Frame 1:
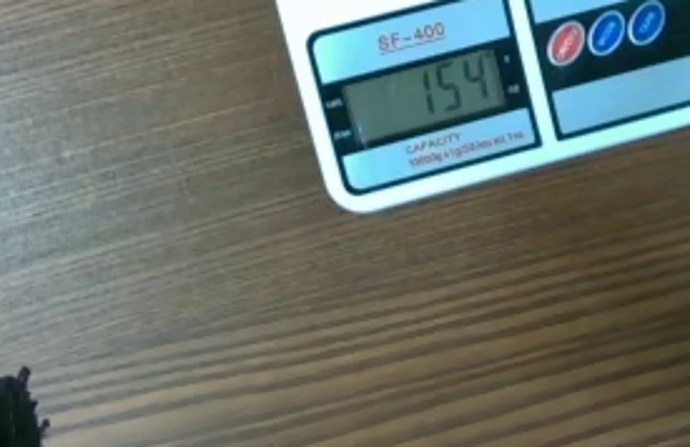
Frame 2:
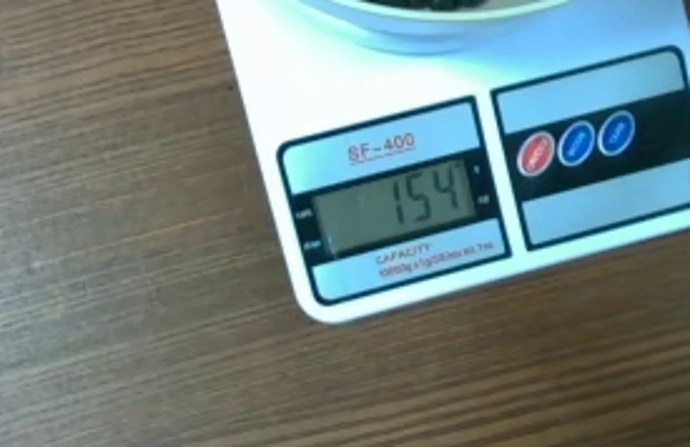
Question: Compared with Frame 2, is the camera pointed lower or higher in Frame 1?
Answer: Lower

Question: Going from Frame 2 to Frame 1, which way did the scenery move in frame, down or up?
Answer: Up

